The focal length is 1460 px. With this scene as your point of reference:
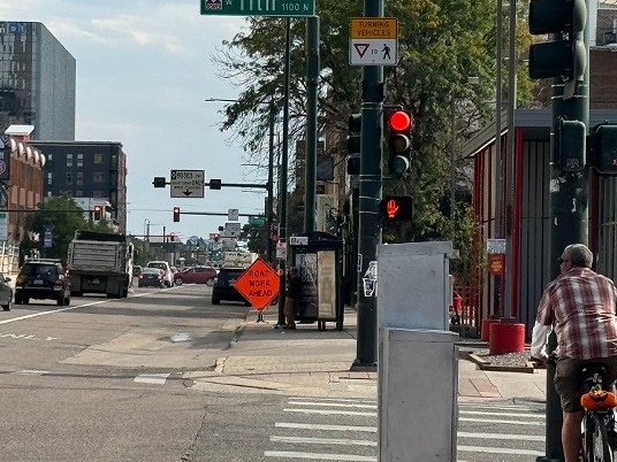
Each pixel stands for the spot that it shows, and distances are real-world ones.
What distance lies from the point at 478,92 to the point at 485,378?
100 feet

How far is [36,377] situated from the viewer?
69.5 feet

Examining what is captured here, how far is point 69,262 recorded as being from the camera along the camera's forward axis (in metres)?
72.5

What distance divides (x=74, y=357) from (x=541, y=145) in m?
21.7

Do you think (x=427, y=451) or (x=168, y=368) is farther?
(x=168, y=368)

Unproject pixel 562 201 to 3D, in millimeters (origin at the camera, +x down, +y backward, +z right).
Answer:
(-234, -11684, 2022)

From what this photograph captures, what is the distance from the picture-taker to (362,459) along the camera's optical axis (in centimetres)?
1332

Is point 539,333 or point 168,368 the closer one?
point 539,333

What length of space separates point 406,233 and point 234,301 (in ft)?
75.9

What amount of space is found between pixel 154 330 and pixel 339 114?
18.4 metres

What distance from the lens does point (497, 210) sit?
37.3 meters

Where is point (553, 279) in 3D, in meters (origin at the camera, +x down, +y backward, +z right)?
(0.38, -11.32, 1.89)

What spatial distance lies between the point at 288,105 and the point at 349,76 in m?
4.16

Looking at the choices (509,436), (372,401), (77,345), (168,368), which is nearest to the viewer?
(509,436)

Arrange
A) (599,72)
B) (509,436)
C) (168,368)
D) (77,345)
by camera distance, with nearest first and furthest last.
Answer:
(509,436), (168,368), (77,345), (599,72)

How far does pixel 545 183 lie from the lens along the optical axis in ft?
144

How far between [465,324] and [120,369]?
20796 mm

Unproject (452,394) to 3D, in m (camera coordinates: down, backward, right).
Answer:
(0.98, -8.77, 0.87)

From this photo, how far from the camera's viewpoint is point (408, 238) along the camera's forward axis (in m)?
52.7

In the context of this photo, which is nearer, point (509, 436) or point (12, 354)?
point (509, 436)

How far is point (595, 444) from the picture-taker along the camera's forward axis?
9.76 metres

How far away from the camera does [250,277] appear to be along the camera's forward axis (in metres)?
36.8

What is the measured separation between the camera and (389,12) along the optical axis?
171 feet
